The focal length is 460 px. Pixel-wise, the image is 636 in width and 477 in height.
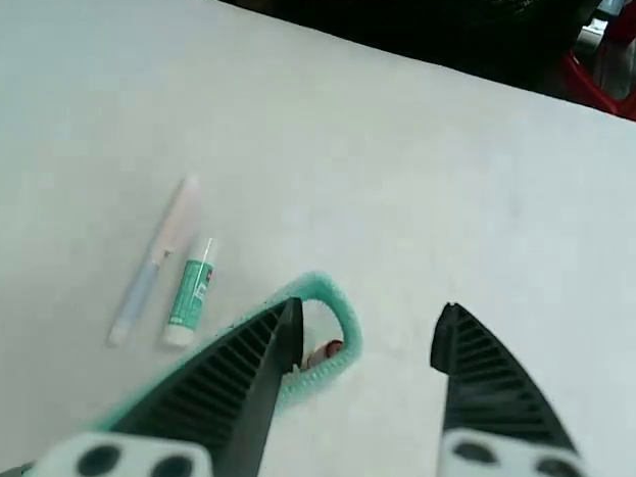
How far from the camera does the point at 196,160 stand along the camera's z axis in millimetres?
367

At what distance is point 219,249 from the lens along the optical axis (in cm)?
34.5

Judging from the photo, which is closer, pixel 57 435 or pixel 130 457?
pixel 130 457

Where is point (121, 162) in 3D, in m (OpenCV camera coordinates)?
(-0.154, -0.059, 0.365)

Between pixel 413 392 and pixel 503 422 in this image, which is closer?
pixel 503 422

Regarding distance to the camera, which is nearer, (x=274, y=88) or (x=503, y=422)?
(x=503, y=422)

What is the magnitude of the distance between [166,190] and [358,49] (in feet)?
0.68

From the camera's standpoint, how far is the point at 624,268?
13.72 inches

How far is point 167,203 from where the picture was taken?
14.00 inches

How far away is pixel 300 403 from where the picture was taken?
314 millimetres

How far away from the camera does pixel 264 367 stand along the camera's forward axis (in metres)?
0.11

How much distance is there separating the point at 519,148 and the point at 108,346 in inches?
13.75

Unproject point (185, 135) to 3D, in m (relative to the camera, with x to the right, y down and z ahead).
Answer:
(-0.107, -0.083, 0.374)

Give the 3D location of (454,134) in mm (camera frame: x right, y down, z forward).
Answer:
(114, -87, 382)

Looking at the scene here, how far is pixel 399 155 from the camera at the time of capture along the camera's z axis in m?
0.37

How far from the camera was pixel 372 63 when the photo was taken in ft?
1.32

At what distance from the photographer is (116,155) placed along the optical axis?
0.37 metres

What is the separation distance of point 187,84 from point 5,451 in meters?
0.30

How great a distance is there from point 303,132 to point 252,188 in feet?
0.21

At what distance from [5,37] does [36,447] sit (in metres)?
0.34

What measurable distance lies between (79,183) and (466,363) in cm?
34.5
